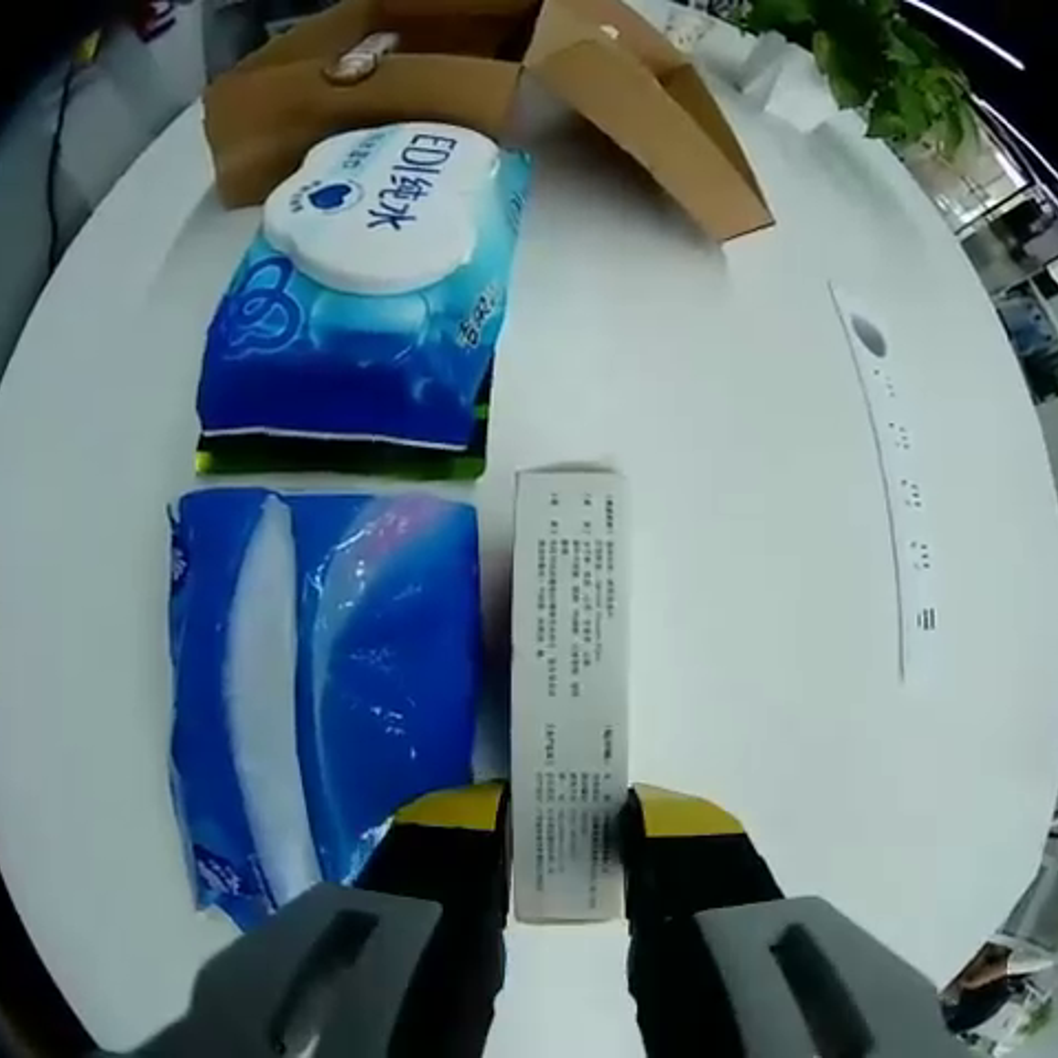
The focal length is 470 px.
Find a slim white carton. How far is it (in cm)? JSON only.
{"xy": [567, 706], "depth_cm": 10.2}
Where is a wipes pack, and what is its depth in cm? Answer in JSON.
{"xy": [373, 287], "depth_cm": 10.2}
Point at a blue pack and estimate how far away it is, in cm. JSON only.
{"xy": [318, 684], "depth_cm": 9.1}
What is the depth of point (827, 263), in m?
0.274
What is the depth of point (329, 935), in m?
0.043
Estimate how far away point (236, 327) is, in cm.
9.7
